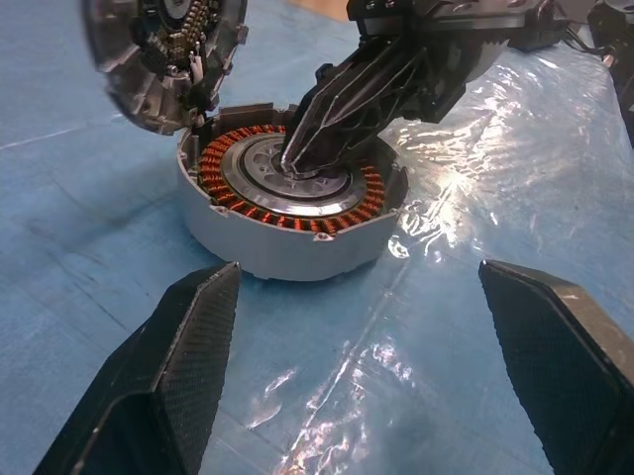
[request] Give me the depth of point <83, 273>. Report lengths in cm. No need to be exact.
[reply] 13 cm
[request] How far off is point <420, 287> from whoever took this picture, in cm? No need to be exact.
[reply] 16 cm
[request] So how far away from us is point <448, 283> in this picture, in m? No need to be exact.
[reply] 0.17 m
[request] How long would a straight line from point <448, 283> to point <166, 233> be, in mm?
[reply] 117 mm
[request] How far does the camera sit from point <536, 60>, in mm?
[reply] 562 mm
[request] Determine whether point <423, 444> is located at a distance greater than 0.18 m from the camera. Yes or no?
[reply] No
